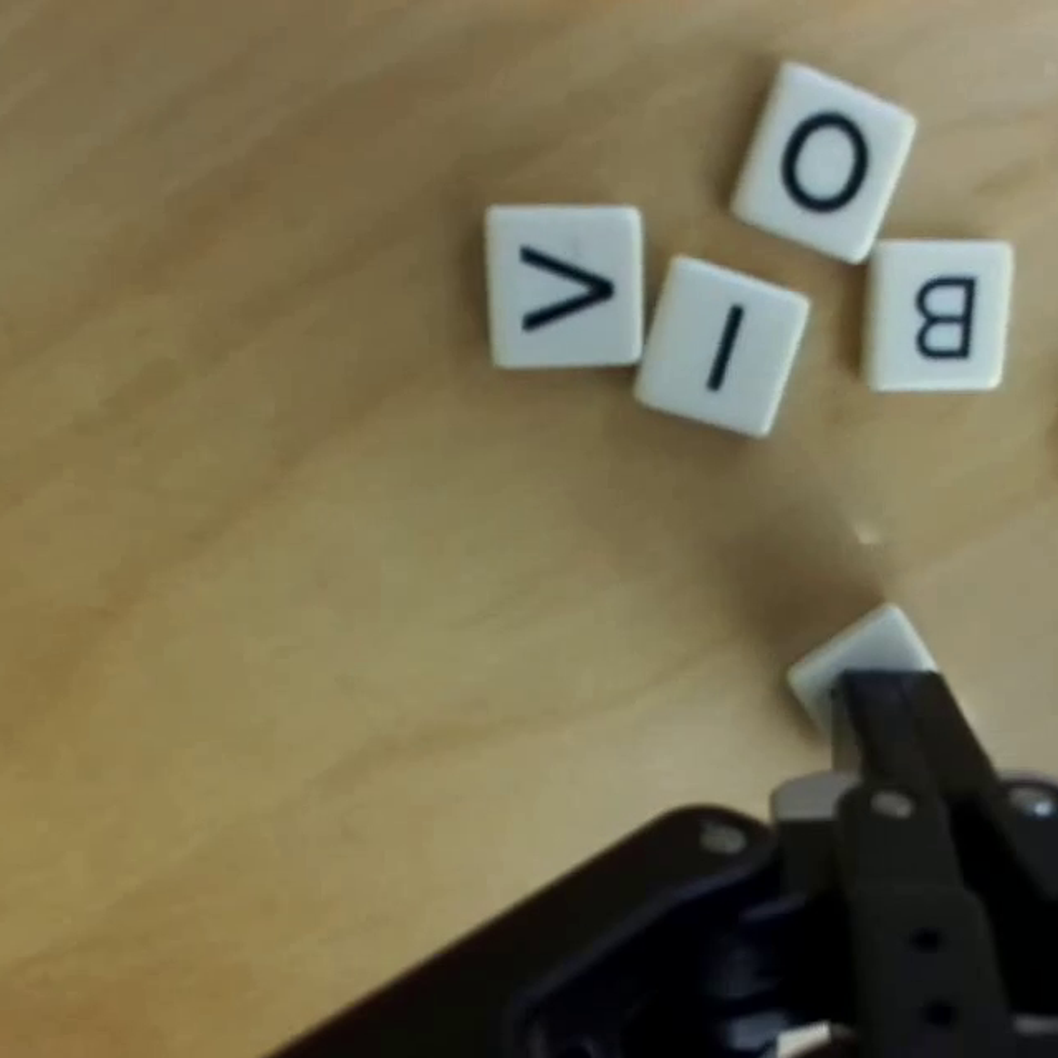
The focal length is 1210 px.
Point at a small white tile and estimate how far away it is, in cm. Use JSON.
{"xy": [838, 134], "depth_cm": 14.6}
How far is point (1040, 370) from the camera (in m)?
0.165
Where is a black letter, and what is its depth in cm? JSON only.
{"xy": [808, 201], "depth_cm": 14.8}
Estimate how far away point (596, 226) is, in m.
0.144
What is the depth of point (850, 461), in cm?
16.3
